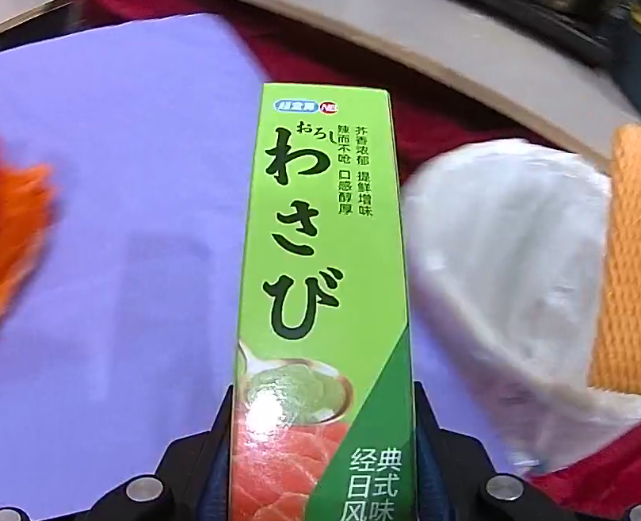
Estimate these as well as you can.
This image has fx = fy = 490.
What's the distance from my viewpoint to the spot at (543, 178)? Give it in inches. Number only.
16.0
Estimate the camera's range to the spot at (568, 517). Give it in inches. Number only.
2.6
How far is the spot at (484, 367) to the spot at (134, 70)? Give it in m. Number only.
0.400
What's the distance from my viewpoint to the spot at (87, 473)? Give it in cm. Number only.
20.1
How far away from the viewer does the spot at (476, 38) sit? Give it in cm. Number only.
51.1
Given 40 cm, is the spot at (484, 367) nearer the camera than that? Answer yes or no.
Yes
